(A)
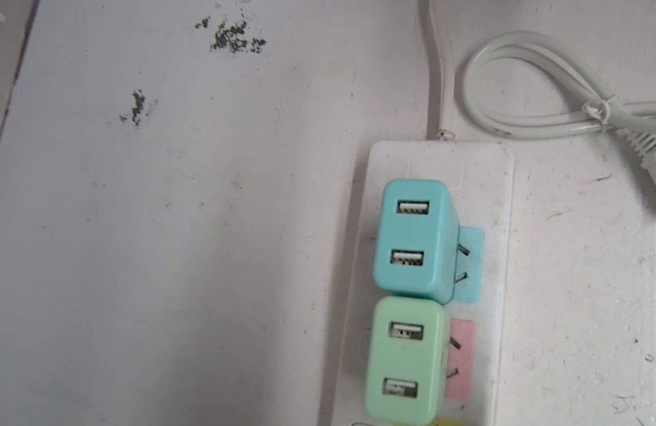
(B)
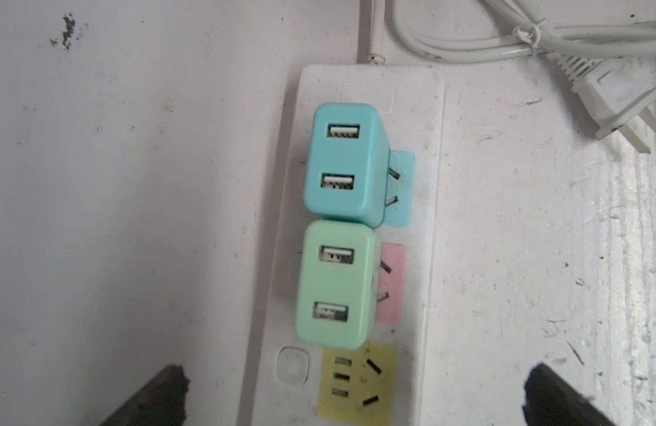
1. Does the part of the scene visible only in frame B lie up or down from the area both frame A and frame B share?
down
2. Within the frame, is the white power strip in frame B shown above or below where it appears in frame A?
above
